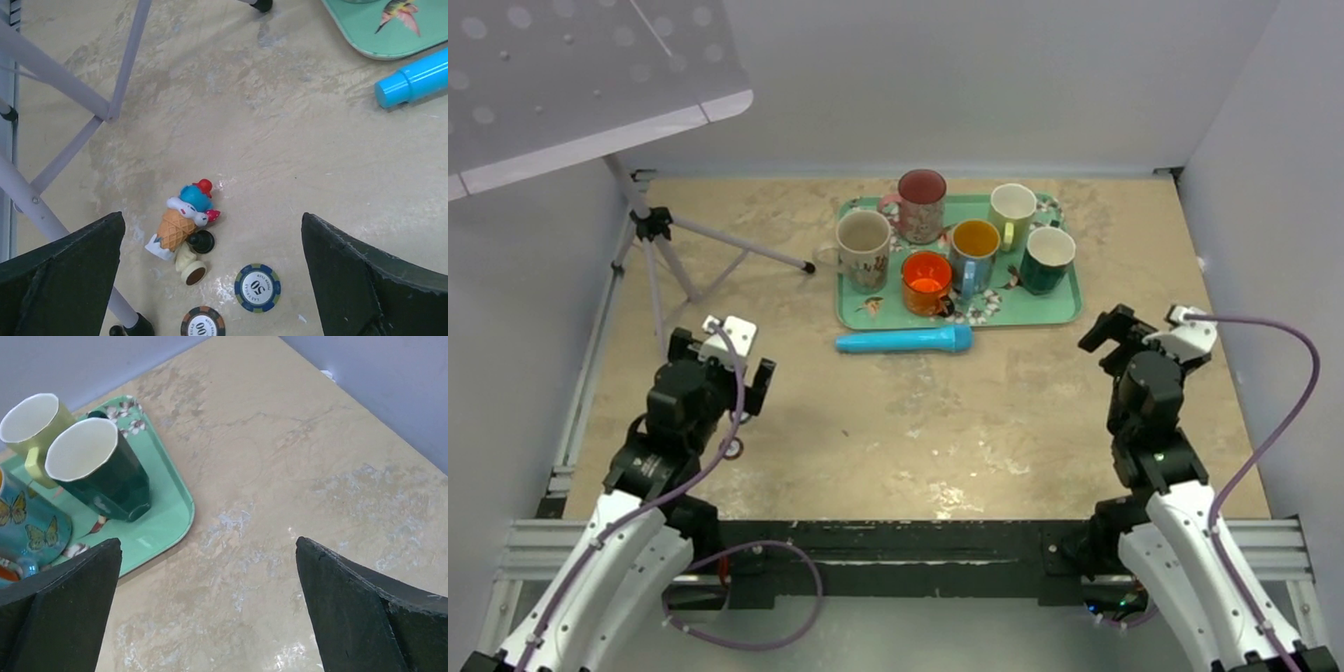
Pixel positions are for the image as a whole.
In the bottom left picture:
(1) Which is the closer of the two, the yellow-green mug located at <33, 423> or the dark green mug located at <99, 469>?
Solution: dark green mug
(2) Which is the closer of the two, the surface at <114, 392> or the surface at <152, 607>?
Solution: surface at <152, 607>
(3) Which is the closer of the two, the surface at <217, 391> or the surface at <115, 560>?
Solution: surface at <115, 560>
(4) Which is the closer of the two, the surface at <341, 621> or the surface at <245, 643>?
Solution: surface at <341, 621>
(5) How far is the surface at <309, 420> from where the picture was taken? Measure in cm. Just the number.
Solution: 40.1
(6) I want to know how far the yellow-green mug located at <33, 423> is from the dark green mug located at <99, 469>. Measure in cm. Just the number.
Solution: 14.4
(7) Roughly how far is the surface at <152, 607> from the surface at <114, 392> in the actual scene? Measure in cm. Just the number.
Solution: 40.1
